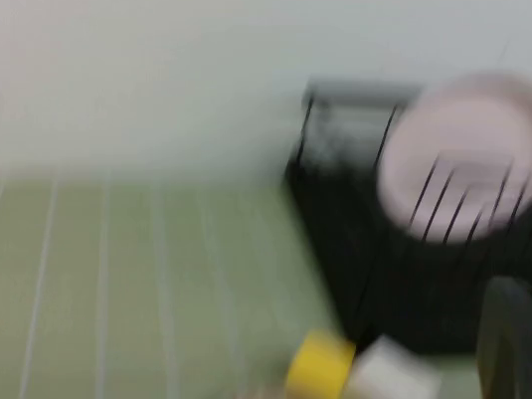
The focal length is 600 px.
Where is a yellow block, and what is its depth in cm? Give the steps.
Location: (319, 369)
Edges: (294, 357), (346, 377)
Span in the image = √((346 − 294)² + (377 − 357)²) = 56 px
True span ≈ 4.0 cm
Depth = focal length × true span ÷ span in the image = 600 × 4.0 ÷ 56 = 42.9 cm
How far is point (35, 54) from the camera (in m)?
0.617
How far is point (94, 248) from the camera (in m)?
0.569
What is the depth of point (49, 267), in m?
0.539
